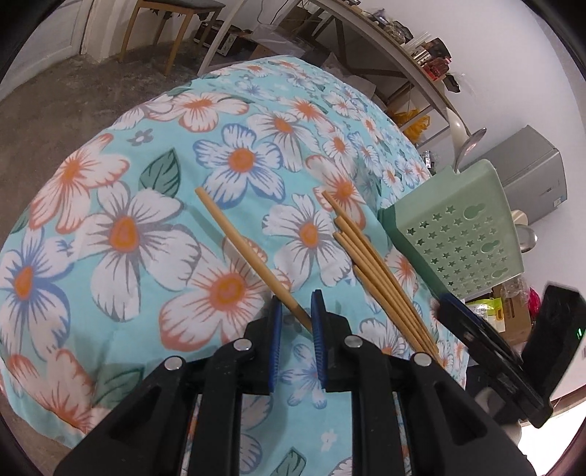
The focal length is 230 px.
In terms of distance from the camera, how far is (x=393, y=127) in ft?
1.27

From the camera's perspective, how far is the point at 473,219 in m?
0.17

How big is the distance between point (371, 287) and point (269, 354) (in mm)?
119

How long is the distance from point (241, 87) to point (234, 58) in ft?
5.05

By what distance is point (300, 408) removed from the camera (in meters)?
0.10

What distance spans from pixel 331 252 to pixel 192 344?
0.11 meters

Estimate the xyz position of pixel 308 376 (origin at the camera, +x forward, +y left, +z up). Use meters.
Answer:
(0.113, -0.009, -0.073)

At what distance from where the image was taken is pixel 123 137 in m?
0.10

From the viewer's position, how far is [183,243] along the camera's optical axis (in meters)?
0.10

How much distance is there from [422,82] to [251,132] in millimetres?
904

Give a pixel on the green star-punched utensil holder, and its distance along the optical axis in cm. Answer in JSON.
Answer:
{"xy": [458, 234], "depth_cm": 18.8}

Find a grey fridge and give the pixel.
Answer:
(531, 183)

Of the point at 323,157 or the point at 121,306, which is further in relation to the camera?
the point at 323,157

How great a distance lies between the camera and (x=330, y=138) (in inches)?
7.89

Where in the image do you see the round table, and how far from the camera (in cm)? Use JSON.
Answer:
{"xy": [110, 176], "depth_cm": 8.6}

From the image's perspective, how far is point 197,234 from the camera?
107mm

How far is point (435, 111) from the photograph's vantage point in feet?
4.91

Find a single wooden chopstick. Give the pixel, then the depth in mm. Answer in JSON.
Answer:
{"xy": [245, 248], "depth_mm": 112}

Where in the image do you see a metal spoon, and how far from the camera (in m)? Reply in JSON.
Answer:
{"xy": [473, 141], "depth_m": 0.140}

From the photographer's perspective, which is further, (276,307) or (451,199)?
(451,199)

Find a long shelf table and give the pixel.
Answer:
(403, 62)

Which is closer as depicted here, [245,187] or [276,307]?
[276,307]

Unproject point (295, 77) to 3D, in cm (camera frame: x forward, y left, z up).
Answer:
(26.0, -0.3, 24.7)
